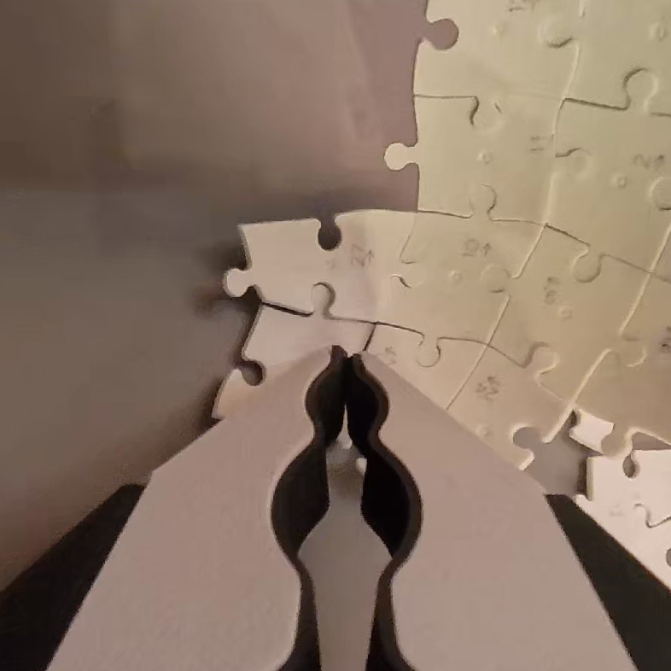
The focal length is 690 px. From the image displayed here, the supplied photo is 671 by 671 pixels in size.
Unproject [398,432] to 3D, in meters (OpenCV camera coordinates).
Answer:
(0.010, 0.016, 0.106)

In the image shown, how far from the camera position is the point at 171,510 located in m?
0.089

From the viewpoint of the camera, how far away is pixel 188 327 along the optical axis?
0.484 ft

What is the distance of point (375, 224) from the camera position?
159 millimetres

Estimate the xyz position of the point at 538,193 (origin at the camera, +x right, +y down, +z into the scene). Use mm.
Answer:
(40, -26, 142)

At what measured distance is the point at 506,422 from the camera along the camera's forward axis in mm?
149

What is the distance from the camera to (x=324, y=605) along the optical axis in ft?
0.475

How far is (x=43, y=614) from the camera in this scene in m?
0.073

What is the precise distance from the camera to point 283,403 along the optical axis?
114 millimetres

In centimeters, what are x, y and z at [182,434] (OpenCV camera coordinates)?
(-3.2, 2.2, 14.3)

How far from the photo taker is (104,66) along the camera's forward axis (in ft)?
0.499

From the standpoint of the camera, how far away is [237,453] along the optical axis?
0.329 ft
